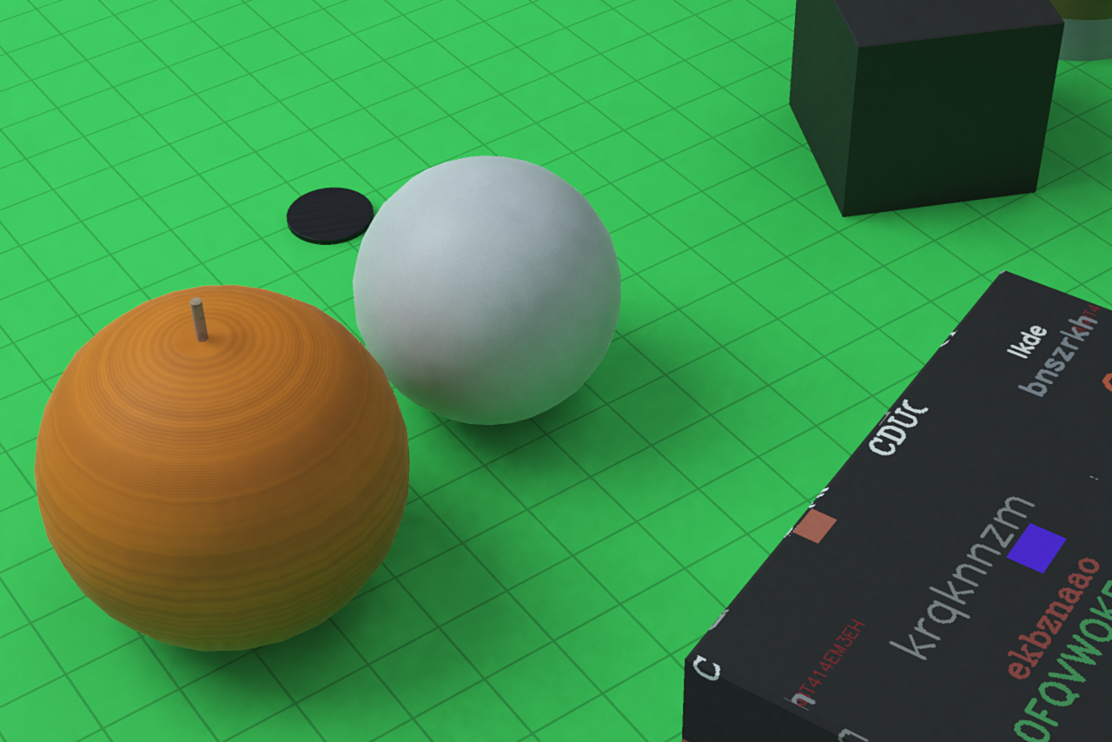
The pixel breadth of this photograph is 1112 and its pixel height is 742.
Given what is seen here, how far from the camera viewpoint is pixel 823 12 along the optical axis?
57.5 centimetres

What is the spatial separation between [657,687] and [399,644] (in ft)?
0.197

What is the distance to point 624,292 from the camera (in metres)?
0.562

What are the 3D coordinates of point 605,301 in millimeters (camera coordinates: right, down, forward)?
(12, -17, 495)

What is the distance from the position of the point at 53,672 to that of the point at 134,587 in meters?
0.050

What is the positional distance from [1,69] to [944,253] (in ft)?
0.987

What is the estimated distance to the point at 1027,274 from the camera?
0.564 m

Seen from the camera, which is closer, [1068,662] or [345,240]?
[1068,662]

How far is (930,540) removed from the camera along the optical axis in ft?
0.860

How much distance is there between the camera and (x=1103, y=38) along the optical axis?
0.637 meters

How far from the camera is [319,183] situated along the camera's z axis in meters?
0.601

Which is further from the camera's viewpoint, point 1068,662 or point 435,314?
point 435,314

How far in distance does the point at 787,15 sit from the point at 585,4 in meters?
0.066

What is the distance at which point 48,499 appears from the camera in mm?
438

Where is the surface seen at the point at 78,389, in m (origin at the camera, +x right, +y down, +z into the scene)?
(-0.101, 0.004, 0.435)

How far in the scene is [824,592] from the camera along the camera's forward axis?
25.6cm

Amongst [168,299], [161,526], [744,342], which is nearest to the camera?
[161,526]
